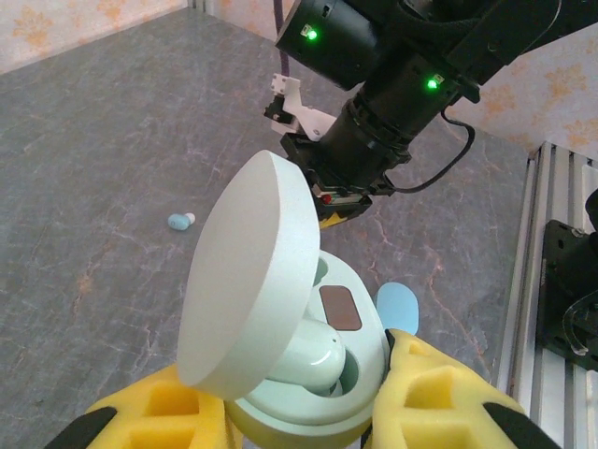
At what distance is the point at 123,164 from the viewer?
1.415 ft

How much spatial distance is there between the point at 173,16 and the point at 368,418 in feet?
2.659

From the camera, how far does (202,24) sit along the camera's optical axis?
700 mm

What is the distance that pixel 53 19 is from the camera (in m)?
0.544

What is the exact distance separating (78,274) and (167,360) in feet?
0.393

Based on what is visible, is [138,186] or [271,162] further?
[138,186]

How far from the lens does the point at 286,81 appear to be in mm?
323

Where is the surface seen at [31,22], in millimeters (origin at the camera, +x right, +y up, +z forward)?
(-376, 289, 521)

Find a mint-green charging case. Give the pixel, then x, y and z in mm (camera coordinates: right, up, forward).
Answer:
(350, 412), at (11, -35, 69)

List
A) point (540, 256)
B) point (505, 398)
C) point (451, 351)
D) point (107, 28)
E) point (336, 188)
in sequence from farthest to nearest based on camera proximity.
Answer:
point (107, 28) > point (540, 256) > point (451, 351) > point (336, 188) > point (505, 398)

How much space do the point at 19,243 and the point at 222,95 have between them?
0.337m

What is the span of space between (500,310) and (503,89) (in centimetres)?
41.0

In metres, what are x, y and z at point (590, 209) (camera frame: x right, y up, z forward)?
(0.292, 0.016, 0.359)

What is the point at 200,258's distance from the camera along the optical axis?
8.8 cm

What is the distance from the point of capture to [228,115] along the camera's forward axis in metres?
0.526

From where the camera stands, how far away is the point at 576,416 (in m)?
0.326

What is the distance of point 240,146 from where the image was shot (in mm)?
487

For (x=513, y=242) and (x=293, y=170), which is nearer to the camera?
(x=293, y=170)
